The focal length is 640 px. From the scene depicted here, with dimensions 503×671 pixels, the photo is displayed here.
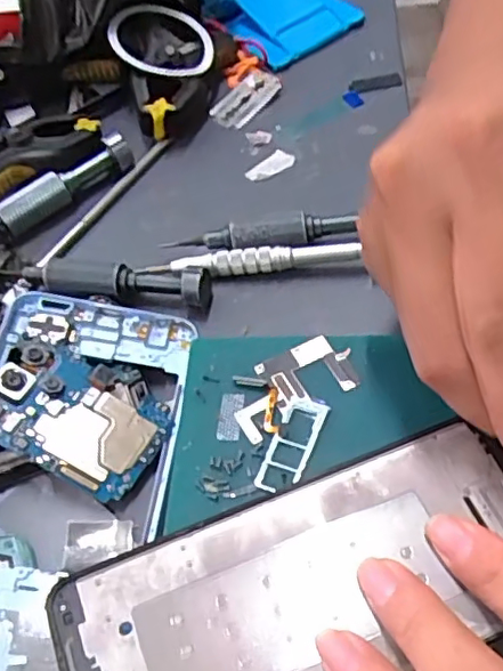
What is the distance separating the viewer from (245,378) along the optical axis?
0.814ft

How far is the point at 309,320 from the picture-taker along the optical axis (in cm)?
30.3

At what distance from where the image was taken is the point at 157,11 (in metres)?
0.407

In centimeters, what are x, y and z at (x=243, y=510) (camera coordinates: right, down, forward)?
(-0.3, 6.0, 21.1)

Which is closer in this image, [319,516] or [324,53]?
[319,516]

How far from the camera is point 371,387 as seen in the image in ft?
0.794

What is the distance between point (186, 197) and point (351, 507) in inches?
7.81

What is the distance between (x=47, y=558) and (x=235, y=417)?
3.33 inches

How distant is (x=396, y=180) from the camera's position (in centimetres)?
19.0

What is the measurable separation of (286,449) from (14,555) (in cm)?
10.5

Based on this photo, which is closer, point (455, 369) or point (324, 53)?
point (455, 369)

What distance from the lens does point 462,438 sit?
216mm

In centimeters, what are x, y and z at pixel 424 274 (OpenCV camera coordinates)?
(5.1, -1.6, 19.0)

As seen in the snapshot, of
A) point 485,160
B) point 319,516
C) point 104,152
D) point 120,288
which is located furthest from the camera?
point 104,152

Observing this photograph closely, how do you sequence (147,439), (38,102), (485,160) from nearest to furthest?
(485,160)
(147,439)
(38,102)

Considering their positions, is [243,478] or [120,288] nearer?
[243,478]

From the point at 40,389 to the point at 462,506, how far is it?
0.162m

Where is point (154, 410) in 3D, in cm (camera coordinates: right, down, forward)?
(-3.8, 3.1, 25.8)

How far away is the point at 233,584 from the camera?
194 mm

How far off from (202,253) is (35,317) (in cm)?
7.9

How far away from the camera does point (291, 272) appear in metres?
0.304

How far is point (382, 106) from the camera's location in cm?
37.8

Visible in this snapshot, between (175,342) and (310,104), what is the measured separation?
0.572 ft
